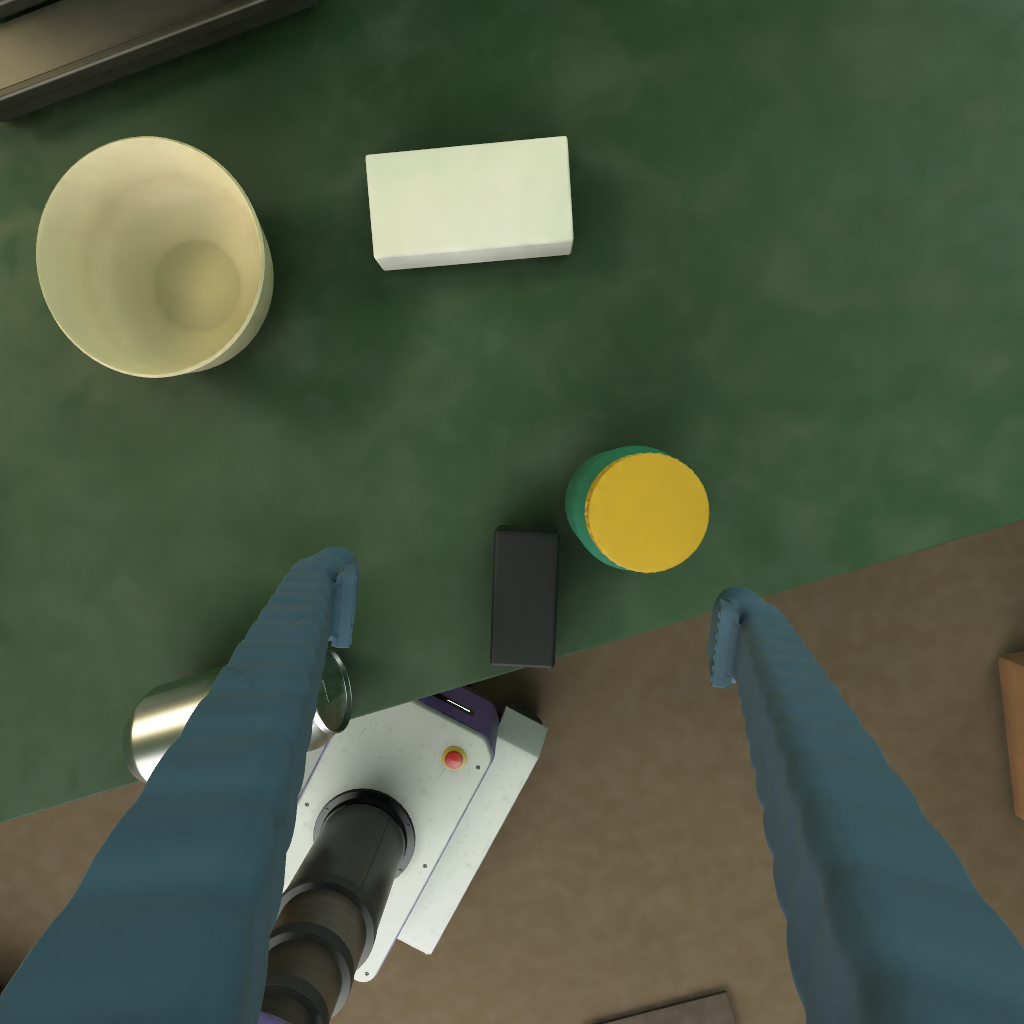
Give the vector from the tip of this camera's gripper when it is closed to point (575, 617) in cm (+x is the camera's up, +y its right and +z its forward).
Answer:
(-1.6, 3.1, 5.8)

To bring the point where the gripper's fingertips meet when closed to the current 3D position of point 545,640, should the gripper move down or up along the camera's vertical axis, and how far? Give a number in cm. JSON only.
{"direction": "down", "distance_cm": 2.5}

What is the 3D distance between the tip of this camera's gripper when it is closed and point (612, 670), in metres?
1.019

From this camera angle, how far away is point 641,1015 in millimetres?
1288

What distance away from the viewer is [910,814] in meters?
0.099

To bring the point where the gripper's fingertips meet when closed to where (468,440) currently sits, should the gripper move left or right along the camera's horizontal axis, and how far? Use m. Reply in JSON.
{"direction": "left", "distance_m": 0.039}

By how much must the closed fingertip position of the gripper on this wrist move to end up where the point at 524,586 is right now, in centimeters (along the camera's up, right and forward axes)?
(0.8, -0.4, 2.7)

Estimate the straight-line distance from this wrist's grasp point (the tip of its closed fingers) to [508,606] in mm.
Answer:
31

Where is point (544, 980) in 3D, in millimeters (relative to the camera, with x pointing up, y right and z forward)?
(-1134, 79, 1303)

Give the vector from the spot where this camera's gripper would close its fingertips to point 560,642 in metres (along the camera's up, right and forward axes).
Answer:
(-0.033, 0.021, 0.059)

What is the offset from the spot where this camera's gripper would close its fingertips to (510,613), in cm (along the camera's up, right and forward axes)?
(-0.8, -1.2, 2.8)

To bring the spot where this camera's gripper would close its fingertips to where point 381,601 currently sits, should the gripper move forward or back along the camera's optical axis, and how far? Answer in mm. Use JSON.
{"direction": "forward", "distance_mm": 61}

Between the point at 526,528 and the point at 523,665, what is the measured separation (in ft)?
0.274

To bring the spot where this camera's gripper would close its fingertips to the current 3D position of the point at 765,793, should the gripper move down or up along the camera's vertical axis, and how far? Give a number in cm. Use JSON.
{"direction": "down", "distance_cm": 2.2}

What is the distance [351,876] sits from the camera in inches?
33.32

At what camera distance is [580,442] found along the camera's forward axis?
1.140ft

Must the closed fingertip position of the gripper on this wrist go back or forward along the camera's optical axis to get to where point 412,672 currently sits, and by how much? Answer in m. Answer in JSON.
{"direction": "forward", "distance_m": 0.064}

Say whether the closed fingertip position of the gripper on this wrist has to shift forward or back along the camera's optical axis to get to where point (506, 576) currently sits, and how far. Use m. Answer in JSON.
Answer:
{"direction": "forward", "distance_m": 0.027}

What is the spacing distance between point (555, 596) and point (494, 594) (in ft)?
0.121

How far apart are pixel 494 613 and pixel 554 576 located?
43 mm
